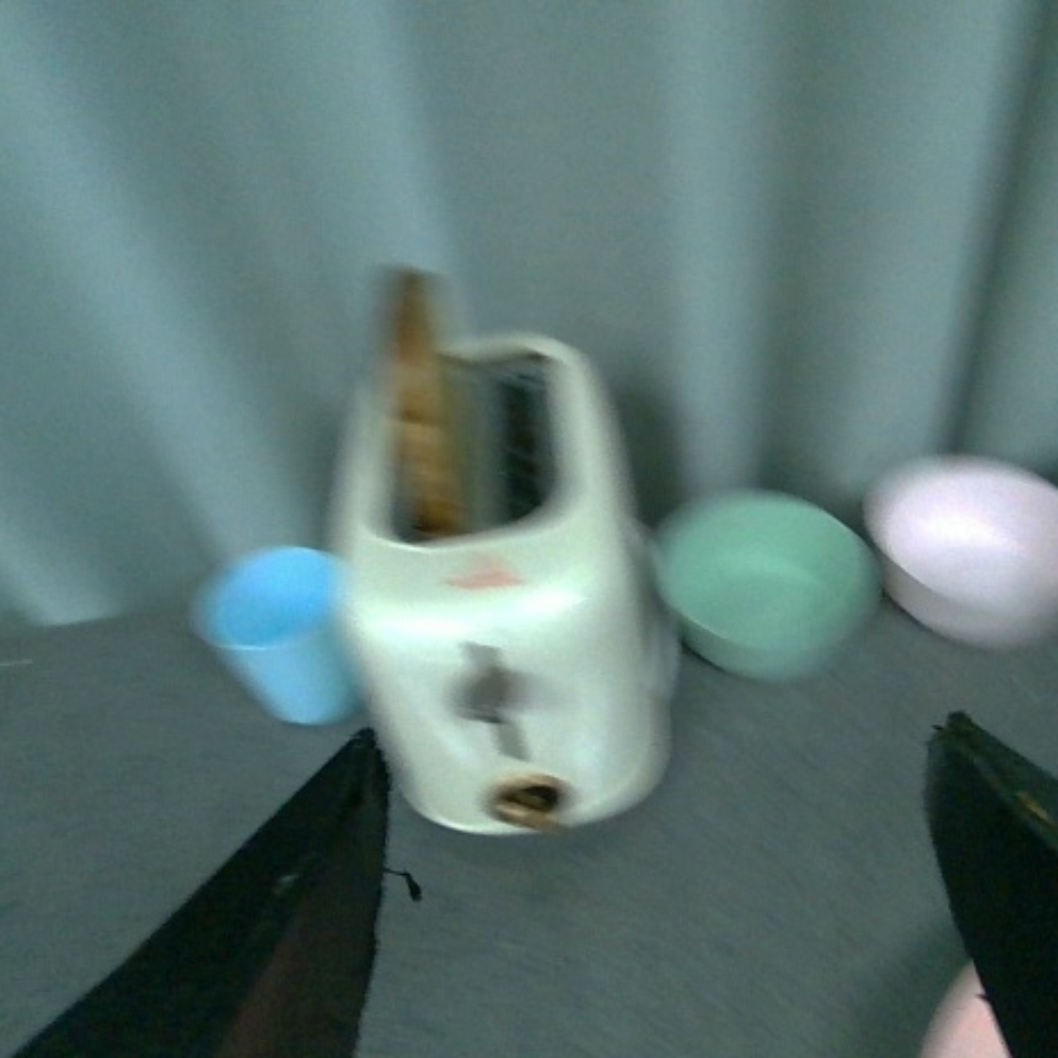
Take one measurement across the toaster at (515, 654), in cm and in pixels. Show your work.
Physical size ≈ 19.5 cm
Opposite edges: (451, 425), (563, 824)
Size in pixels = √((563 - 451)² + (824 - 425)²) = 414 px
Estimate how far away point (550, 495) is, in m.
0.421
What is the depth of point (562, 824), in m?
0.434
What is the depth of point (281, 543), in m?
0.588
